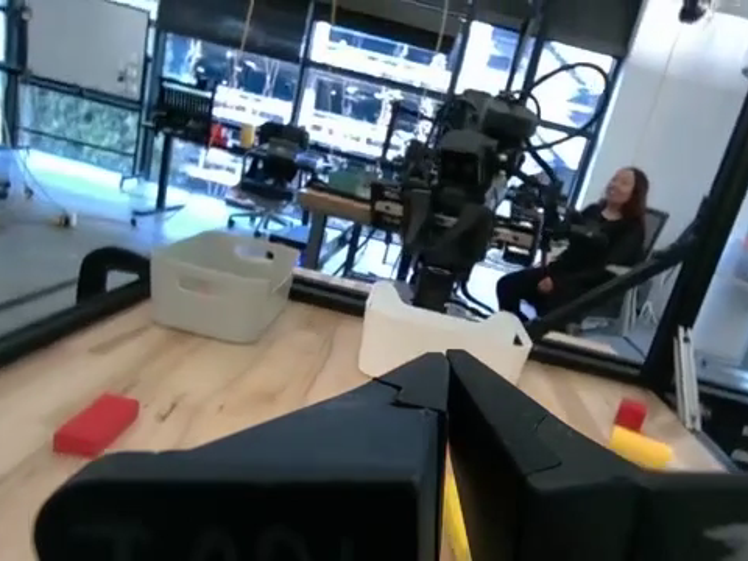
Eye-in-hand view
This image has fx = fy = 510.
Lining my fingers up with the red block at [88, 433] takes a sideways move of 23.7 centimeters to the left.
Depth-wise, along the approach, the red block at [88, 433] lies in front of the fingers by 20.9 centimeters.
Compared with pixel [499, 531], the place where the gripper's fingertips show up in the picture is higher.
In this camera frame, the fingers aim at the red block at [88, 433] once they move down.
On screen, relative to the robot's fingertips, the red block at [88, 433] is lower.
